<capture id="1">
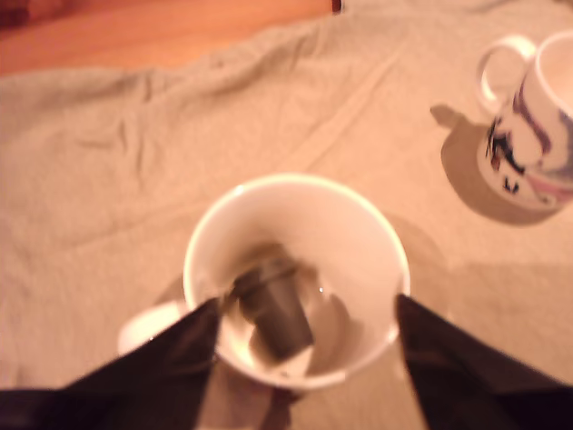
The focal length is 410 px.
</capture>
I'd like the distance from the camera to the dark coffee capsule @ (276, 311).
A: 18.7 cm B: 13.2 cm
A
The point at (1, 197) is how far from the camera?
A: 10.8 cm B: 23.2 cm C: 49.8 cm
B
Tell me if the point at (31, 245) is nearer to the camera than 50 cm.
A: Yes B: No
A
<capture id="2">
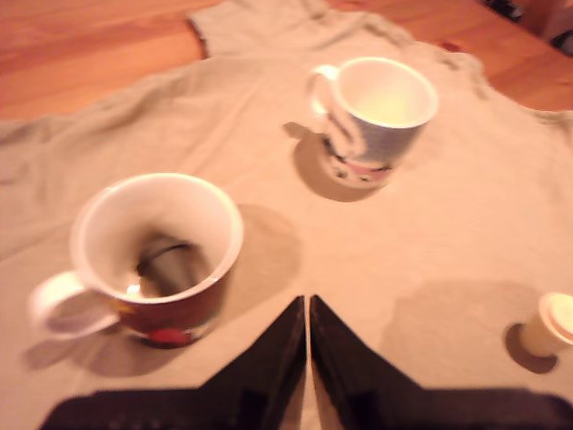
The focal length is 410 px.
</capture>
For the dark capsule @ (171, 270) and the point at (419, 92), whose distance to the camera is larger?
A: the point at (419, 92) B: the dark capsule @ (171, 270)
A
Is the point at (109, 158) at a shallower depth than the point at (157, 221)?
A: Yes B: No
B
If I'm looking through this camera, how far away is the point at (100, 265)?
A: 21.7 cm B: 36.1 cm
A
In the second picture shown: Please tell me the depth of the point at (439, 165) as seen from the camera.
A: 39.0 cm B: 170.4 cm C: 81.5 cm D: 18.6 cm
A
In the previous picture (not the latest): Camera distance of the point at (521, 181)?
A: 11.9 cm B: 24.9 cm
B
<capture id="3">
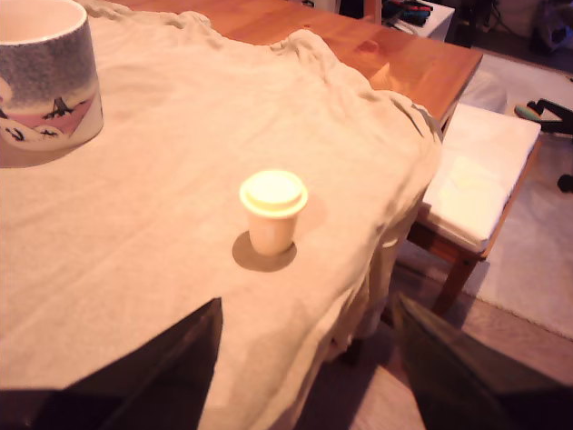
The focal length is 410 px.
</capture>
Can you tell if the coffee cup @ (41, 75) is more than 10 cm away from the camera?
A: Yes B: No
A
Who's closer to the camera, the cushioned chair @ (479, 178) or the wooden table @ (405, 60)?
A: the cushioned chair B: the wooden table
B
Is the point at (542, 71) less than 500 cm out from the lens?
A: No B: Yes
B
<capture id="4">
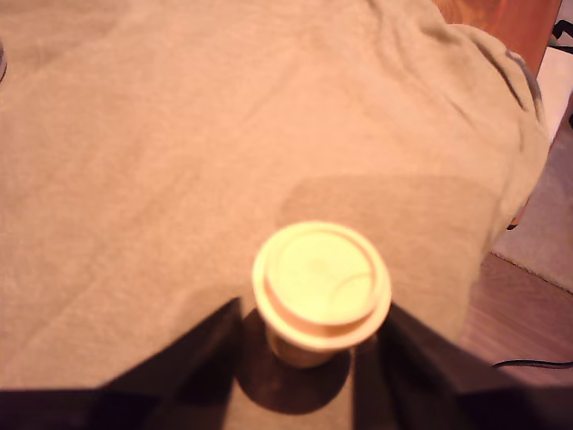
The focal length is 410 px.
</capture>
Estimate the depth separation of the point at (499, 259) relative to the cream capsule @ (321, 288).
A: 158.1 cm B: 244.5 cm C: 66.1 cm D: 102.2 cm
D
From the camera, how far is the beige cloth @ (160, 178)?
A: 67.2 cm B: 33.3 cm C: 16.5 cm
C
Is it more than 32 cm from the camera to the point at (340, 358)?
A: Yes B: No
B
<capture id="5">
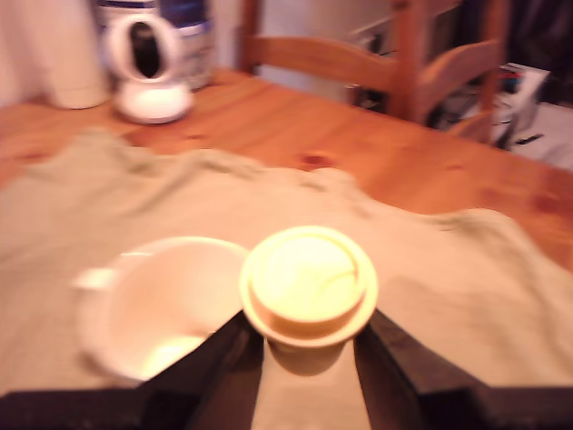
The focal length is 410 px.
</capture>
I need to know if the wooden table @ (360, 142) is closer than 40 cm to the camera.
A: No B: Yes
A
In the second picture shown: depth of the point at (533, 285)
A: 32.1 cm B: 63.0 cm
A
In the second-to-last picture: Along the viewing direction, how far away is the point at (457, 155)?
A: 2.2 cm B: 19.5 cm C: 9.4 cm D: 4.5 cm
B
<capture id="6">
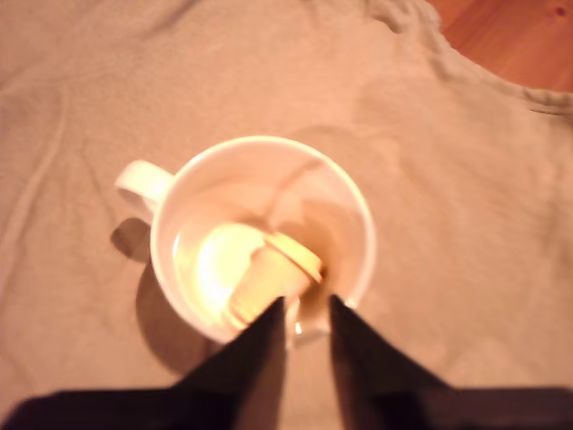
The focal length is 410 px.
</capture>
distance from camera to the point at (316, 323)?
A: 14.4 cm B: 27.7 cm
A
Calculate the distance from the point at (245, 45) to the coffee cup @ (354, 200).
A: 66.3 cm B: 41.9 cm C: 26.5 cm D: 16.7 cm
D
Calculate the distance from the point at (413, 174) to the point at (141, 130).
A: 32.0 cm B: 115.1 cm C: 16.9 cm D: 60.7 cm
C
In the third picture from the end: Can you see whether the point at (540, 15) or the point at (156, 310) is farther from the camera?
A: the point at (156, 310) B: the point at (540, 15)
B
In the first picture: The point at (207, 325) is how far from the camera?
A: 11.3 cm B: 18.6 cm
A
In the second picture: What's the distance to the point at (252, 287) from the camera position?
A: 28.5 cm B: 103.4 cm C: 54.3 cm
A
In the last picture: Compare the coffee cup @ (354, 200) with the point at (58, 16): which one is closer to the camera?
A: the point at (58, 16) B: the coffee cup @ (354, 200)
B
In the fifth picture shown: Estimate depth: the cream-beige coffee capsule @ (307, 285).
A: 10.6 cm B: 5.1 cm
A
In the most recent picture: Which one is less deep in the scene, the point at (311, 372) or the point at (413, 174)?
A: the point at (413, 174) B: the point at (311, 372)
B
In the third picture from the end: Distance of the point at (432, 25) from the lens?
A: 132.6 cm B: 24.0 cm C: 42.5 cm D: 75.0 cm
B
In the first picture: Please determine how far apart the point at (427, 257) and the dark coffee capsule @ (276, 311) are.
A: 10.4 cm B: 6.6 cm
A
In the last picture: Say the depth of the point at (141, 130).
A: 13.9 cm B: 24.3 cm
B
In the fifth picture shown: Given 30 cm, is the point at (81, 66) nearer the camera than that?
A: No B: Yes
A
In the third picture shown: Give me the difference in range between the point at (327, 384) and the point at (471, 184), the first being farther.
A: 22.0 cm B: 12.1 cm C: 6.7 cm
A
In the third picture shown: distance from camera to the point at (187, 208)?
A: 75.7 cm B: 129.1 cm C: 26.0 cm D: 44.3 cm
C
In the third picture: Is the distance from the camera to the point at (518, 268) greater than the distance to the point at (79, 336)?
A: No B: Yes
B
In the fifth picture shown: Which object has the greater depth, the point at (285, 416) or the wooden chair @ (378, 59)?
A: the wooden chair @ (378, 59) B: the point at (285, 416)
A
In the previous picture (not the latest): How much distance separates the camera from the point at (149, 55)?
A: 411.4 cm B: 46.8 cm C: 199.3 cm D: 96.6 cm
B
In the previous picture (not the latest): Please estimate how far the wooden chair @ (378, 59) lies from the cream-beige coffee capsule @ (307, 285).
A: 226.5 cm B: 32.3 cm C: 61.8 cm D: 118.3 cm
C
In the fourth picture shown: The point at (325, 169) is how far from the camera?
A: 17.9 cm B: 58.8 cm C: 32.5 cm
A
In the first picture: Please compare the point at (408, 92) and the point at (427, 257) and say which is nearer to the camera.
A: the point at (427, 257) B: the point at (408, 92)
A
